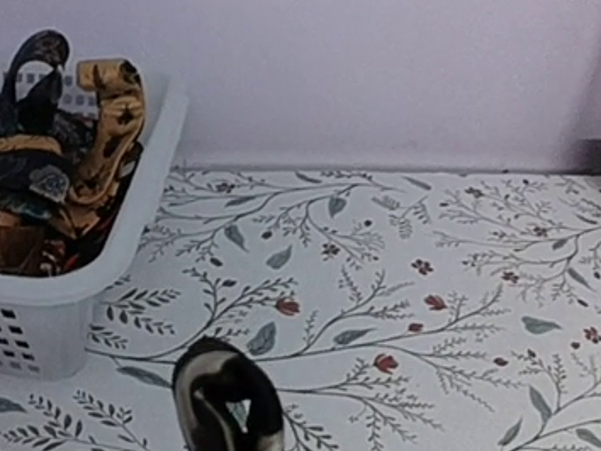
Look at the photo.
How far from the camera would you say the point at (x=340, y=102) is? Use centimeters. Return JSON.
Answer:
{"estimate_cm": 52.9}
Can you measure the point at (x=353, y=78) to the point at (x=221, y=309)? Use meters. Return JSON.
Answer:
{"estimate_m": 0.263}
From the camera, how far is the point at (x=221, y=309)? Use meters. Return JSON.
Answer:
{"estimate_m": 0.363}
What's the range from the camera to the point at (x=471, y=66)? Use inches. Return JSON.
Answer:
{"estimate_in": 21.3}
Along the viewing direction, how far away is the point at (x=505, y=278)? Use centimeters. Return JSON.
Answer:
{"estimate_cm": 43.4}
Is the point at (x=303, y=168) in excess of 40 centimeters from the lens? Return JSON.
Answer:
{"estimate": true}
